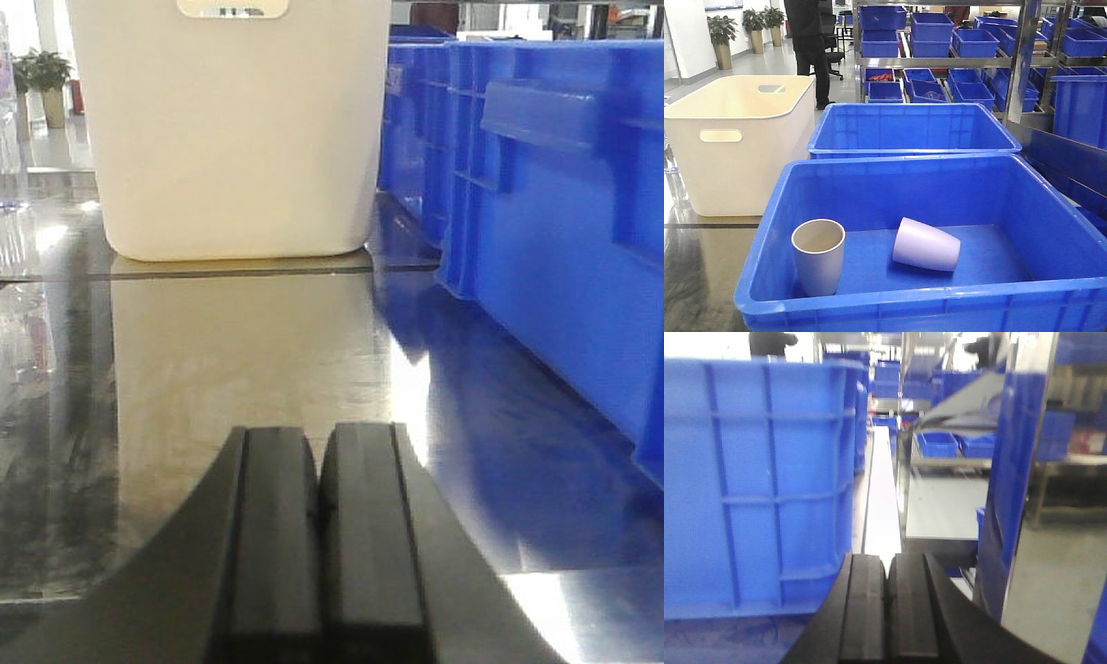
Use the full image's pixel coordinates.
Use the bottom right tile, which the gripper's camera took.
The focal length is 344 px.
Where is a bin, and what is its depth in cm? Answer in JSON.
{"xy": [761, 484], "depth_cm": 20.3}
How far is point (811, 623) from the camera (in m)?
0.078
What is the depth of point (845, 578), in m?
0.098
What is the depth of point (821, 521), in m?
0.216
